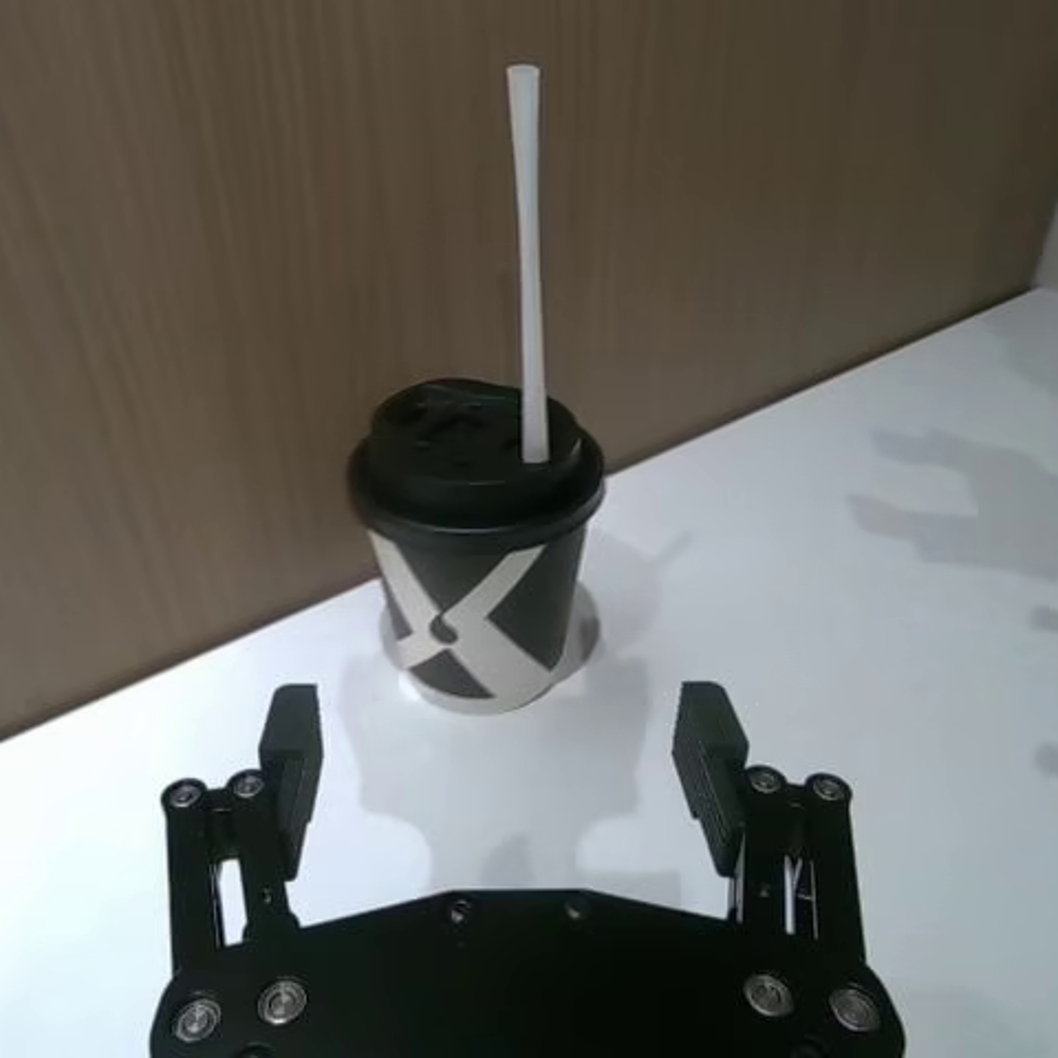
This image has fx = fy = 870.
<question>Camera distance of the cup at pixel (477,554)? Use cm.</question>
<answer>Roughly 27 cm.</answer>
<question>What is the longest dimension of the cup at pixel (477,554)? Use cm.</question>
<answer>Roughly 12 cm.</answer>
